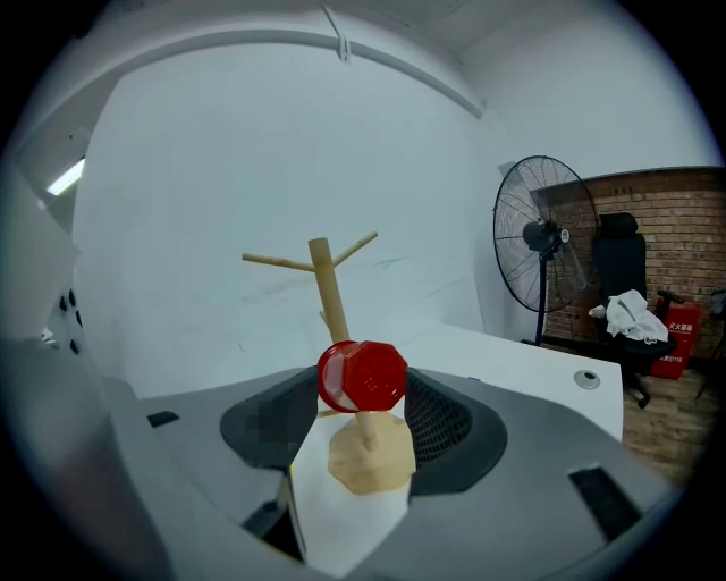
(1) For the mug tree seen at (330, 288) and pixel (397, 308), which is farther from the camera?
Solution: pixel (397, 308)
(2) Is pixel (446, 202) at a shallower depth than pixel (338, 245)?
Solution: no
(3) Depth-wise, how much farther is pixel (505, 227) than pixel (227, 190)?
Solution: 28.5 centimeters.
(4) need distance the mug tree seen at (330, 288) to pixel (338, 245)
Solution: That's roughly 31.1 centimeters.
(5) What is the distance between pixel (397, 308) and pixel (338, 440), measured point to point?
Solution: About 40.8 centimeters apart.
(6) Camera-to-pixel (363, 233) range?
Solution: 49.5 centimeters, roughly.
